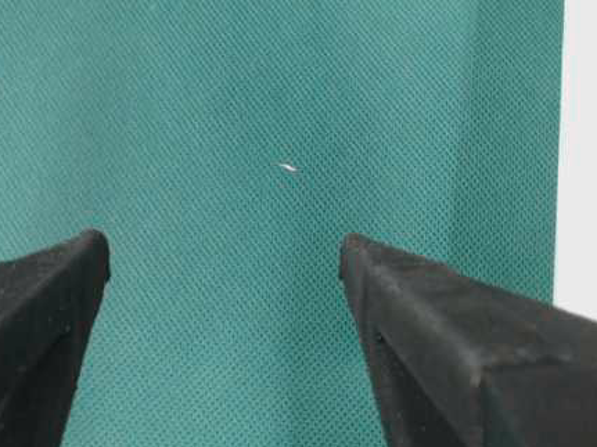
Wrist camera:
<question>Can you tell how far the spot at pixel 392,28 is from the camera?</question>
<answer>249 mm</answer>
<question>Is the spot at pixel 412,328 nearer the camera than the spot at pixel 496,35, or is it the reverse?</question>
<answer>The spot at pixel 412,328</answer>
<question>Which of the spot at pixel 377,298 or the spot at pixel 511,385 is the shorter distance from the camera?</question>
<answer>The spot at pixel 511,385</answer>
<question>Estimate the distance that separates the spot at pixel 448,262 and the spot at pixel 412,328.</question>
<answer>114 mm</answer>
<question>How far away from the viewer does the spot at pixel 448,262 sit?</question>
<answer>233 mm</answer>
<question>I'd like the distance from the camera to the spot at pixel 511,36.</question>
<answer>252 mm</answer>
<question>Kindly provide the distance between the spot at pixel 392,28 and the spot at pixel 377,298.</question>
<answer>129 mm</answer>
